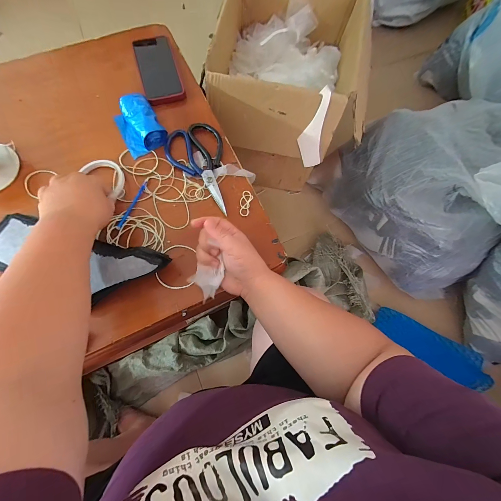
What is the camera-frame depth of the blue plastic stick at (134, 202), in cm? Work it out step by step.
Edges: (147, 181), (118, 228)
True span across the line of sight ≈ 9.7 cm
Span in pixels = √((147 − 118)² + (228 − 181)²) = 55 px
Focal length ≈ 240 px
Depth = focal length × true span ÷ span in pixels = 240 × 9.7 ÷ 55 = 42.3 cm
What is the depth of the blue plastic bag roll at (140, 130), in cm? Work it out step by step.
Edges: (124, 95), (154, 150)
True span across the line of sight ≈ 11.8 cm
Span in pixels = √((154 − 124)² + (150 − 95)²) = 63 px
Depth = focal length × true span ÷ span in pixels = 240 × 11.8 ÷ 63 = 45.0 cm
